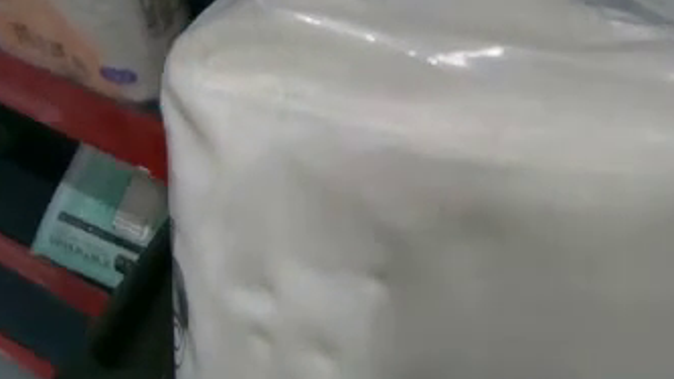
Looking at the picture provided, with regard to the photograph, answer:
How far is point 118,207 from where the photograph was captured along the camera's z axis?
83.8cm

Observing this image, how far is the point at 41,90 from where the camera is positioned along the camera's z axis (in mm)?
499

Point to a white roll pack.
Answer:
(494, 175)

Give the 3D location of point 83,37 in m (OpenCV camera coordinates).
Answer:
(-0.156, -0.094, 0.424)

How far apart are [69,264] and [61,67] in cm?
43.3

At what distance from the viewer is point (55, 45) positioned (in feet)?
1.479

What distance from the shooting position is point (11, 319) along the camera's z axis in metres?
1.258

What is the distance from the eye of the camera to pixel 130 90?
449mm

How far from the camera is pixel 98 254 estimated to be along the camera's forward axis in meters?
0.834

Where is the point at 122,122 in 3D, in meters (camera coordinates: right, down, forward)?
(-0.146, -0.046, 0.467)

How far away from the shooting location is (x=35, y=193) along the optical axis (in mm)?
926

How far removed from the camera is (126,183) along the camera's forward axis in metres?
0.840
